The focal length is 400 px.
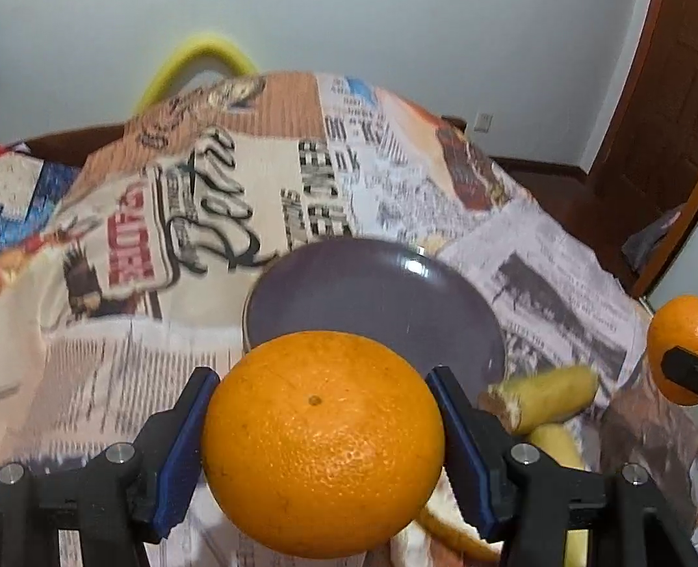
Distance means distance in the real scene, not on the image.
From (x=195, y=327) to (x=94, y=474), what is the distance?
0.691 feet

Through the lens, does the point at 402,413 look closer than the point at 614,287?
Yes

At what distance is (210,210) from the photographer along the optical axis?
15.42 inches

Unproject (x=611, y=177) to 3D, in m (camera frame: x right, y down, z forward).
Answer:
(1.524, -0.591, 1.889)

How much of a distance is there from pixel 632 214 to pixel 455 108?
3.850 feet

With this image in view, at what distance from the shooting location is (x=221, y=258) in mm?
324

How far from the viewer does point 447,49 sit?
4.682 feet

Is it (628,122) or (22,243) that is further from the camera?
(628,122)

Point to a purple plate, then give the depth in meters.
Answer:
(387, 295), 0.326 meters

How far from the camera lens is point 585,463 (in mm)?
228

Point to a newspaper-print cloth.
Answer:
[128,309]

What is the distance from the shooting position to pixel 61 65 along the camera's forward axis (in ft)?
3.258

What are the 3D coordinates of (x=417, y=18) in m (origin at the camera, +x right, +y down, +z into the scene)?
(0.284, -1.029, 1.300)

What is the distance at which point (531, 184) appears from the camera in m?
1.960

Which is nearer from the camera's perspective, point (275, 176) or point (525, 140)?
point (275, 176)

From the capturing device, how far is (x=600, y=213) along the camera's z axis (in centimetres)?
191.0

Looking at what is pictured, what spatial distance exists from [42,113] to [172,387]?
1.525 meters

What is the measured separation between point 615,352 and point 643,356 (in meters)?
0.043

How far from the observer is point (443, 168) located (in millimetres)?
547
